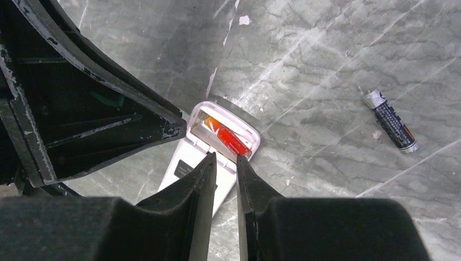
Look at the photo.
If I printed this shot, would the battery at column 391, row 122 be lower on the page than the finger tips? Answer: No.
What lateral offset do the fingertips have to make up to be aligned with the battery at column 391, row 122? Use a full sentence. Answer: For the fingers to line up with the battery at column 391, row 122, the hand should shift 9.4 centimeters to the right.
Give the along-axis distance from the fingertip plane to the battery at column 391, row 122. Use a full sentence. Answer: Ignoring sideways offset, the battery at column 391, row 122 is ahead of the fingertips along the tool axis by 0.6 centimeters.
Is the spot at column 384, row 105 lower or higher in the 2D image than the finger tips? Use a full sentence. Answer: In the 2D image, the spot at column 384, row 105 appears higher than the finger tips.
